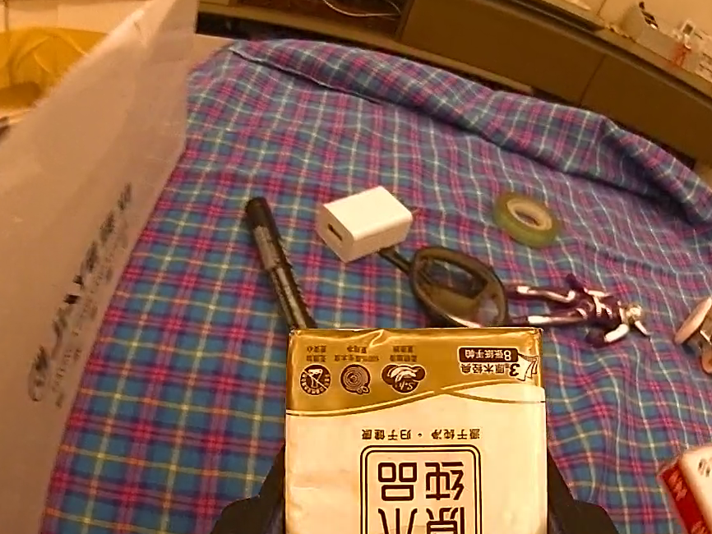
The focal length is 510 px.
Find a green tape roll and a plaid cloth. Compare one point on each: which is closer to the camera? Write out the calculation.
Green tape roll: pixel (529, 216), depth ≈ 34.6 cm
Plaid cloth: pixel (221, 440), depth ≈ 18.9 cm
Comparison: 18.9 < 34.6
Answer: plaid cloth
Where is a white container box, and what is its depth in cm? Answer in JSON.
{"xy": [7, 292], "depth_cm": 10.7}
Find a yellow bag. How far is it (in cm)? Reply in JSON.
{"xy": [418, 515], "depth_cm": 8.6}
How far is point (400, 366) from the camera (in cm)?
9.2
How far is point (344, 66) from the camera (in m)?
0.382
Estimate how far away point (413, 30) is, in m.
1.257
